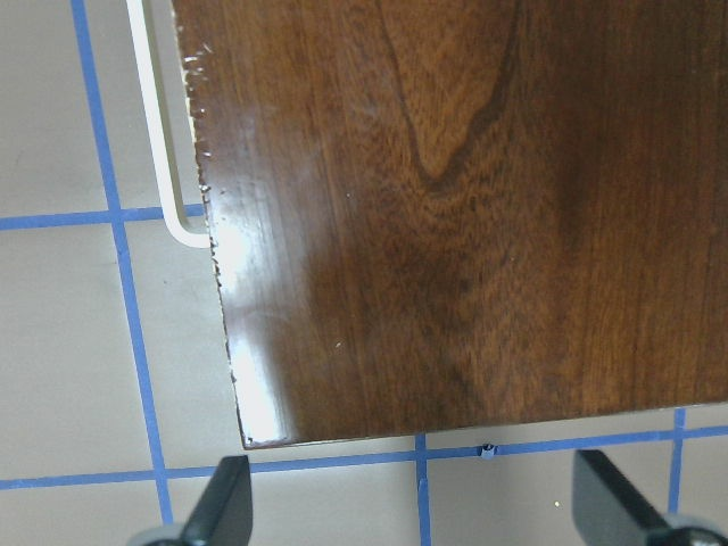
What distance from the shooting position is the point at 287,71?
0.214 meters

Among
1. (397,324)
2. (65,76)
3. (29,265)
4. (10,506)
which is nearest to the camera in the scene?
(397,324)

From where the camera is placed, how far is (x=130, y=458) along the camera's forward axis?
48.1 cm

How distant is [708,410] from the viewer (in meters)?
0.487

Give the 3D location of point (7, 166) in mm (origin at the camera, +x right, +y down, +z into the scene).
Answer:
(-290, -88, 424)

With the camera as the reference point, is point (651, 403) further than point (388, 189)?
Yes

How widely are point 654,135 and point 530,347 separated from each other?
10.5 centimetres

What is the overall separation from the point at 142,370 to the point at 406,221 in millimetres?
335

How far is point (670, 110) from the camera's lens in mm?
222

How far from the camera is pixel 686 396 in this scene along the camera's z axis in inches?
9.86

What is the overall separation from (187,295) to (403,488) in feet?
0.869

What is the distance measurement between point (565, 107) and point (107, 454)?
1.551 feet

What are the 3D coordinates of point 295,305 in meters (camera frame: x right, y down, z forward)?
(-0.032, 0.014, 0.236)

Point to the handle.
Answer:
(155, 137)

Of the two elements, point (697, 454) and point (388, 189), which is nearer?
point (388, 189)

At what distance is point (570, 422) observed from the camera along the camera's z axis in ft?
1.586

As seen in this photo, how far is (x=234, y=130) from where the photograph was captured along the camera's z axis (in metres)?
0.218

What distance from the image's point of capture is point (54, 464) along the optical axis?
1.575 ft
